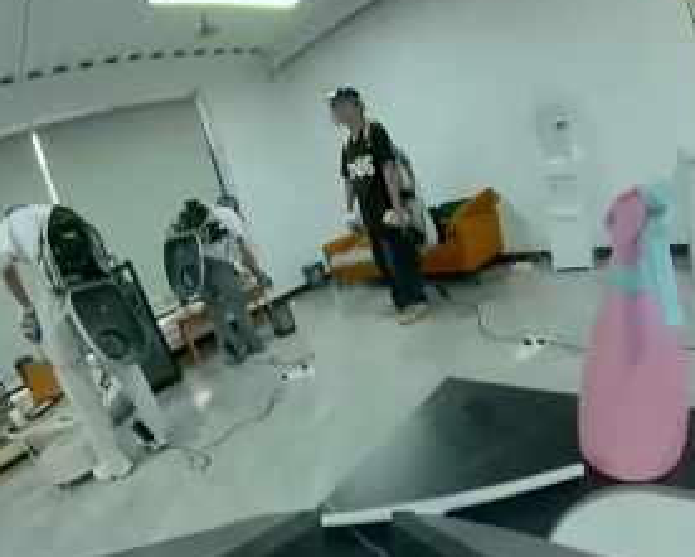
The estimated depth of the bottle at (643,349) from the camera is 0.2 m.
The estimated depth of pixel (424,94) from the camera is 3.3 m.
The estimated depth of pixel (182,354) from the camera is 3.5 m.
The estimated depth of pixel (112,318) from the camera is 1.7 m.
